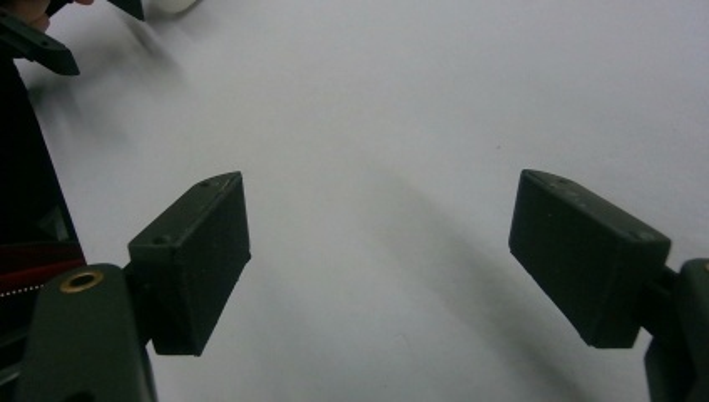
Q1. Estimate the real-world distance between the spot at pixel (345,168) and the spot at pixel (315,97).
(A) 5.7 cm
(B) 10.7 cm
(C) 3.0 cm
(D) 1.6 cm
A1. A

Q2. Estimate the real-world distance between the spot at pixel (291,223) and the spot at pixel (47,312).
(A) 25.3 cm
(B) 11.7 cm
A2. B

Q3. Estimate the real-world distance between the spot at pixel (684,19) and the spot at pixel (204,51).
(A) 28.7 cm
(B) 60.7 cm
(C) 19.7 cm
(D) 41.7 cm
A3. A

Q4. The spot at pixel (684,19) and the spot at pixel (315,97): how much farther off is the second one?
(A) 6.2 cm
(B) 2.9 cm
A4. A

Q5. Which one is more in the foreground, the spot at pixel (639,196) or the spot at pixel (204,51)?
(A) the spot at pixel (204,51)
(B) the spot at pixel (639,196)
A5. B

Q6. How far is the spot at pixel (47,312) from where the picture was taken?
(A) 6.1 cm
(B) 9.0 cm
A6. A

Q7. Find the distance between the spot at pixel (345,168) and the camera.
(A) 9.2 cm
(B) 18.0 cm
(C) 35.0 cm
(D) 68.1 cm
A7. B

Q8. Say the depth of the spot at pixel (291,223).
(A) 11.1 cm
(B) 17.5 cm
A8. B

